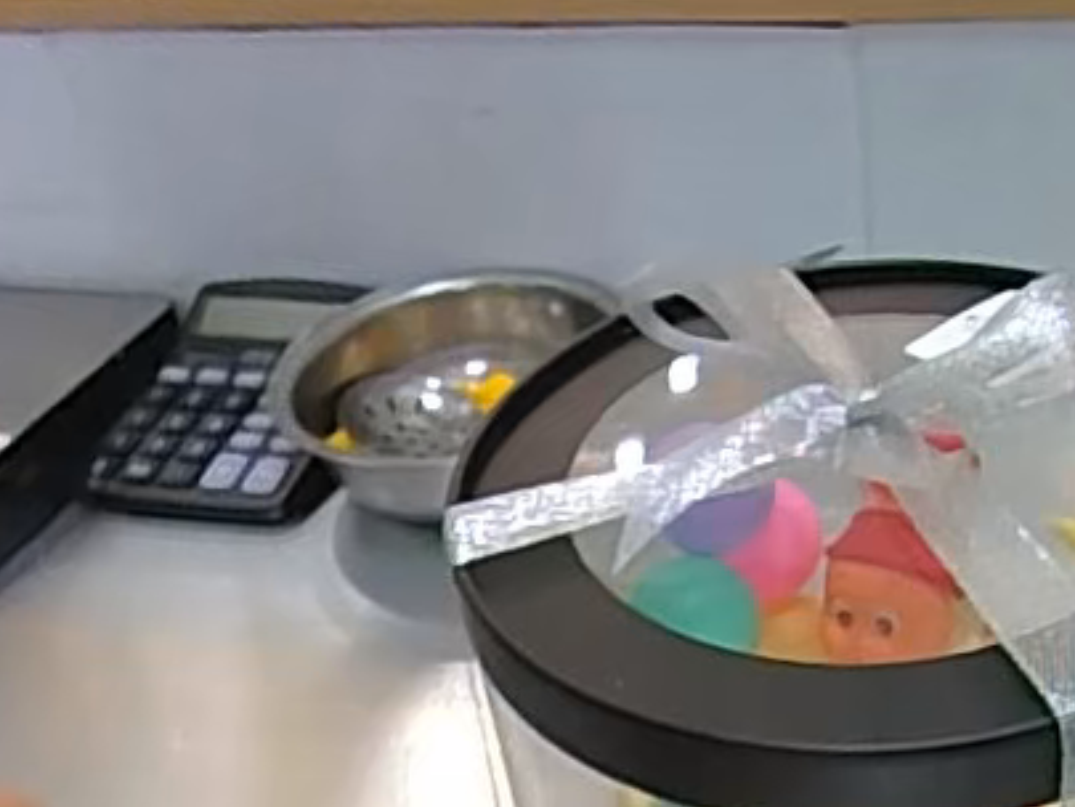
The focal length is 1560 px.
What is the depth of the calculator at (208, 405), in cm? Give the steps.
Endpoints: (87, 481), (333, 481)
True span: about 11.7 cm
Span in pixels = 333 - 87 = 246 px
Depth = focal length * true span / span in pixels = 1560 * 11.7 / 246 = 74.2 cm
